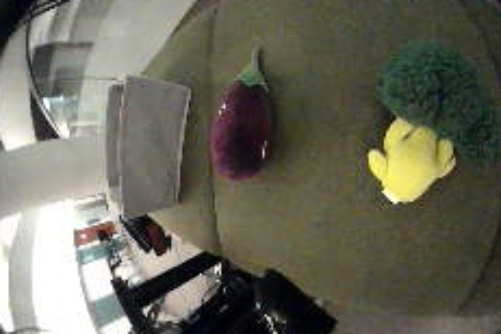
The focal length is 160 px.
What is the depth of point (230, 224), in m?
0.360
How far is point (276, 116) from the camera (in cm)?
25.1
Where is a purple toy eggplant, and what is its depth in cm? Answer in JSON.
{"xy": [241, 126], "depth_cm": 18.2}
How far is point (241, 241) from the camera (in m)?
0.352
